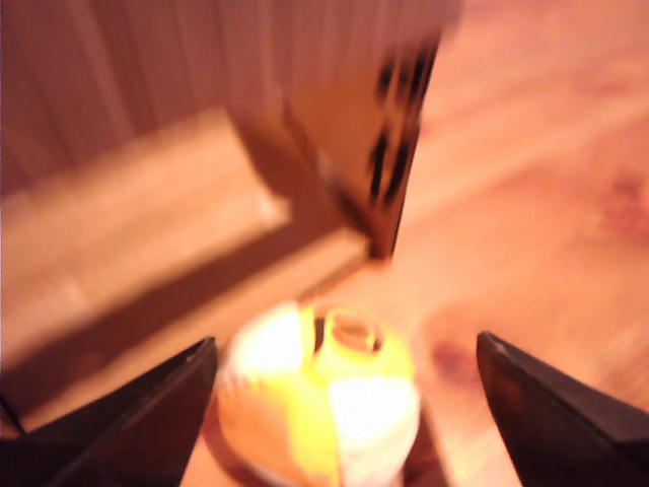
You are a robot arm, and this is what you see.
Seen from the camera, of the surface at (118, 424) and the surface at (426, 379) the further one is the surface at (426, 379).
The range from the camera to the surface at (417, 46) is 12.3 cm.
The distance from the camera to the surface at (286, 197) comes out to 21.8 cm.
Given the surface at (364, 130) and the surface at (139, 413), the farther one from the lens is the surface at (364, 130).
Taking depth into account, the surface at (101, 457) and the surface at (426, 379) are 11.7 cm apart.
